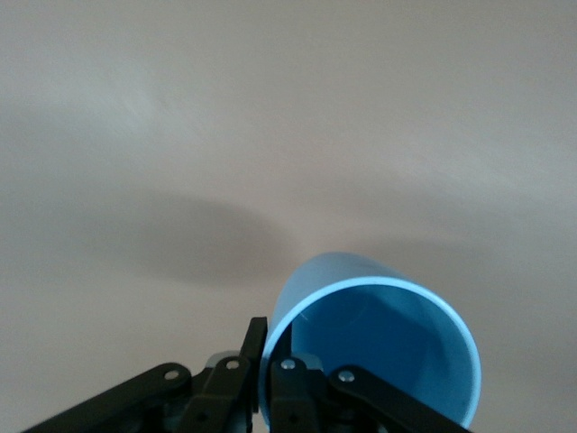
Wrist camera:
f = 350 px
What's the depth to the cup seen at column 388, row 353 in centimetres? Answer in JSON. Answer: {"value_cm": 19.0}
Report the point-to-point distance between the cup seen at column 388, row 353 and the surface at column 508, row 385. Use centimetres. Answer in JSON. Answer: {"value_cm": 22.9}
What is the distance between the camera and the surface at column 508, row 385 in centimetres? Answer in JSON. Answer: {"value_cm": 33.3}
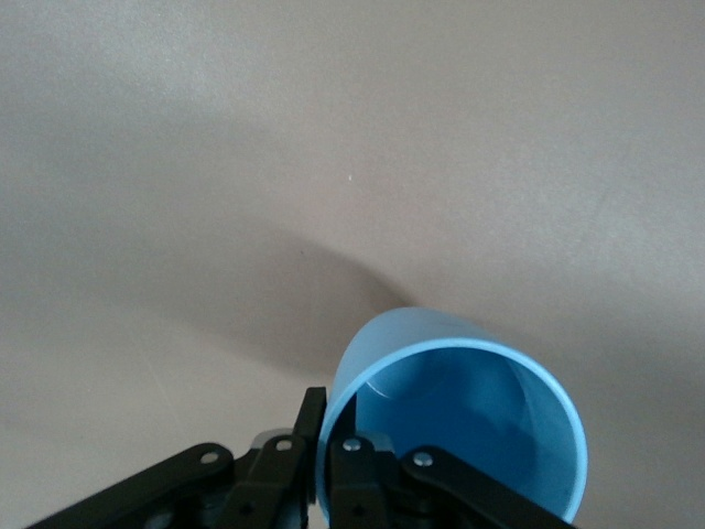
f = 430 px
What's the depth to the blue cup seen at column 486, row 430 in centimetres? Answer in JSON. Answer: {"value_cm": 18.0}
Report the point-to-point distance between the blue cup seen at column 486, row 430 and the surface at column 75, row 24. Use centimetres. Answer in JSON. Answer: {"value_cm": 27.2}
What is the distance between the camera and the surface at column 532, row 190 in centimetres? Answer in JSON. Answer: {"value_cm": 21.7}
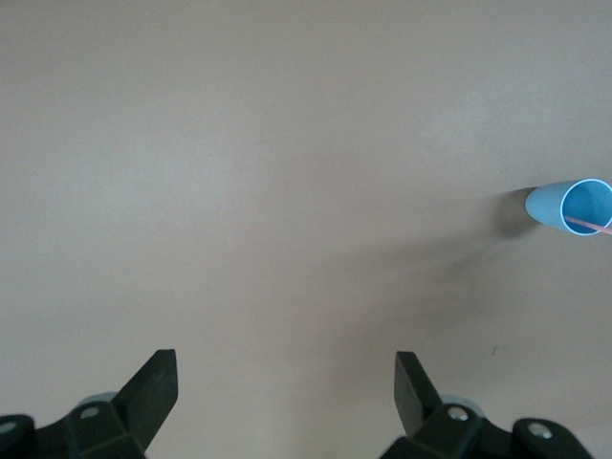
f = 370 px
What's the depth to the cup seen at column 559, row 203 in centimetres? Answer in JSON. Answer: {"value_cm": 50.5}
Report the point-to-point distance between the table seen at column 288, row 367 and the surface at column 245, row 324. Use centimetres. Answer in JSON. Answer: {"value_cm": 10.6}
What is the distance between the camera and the surface at column 273, row 434 in centimetres? Answer in JSON. Answer: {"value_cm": 65.6}
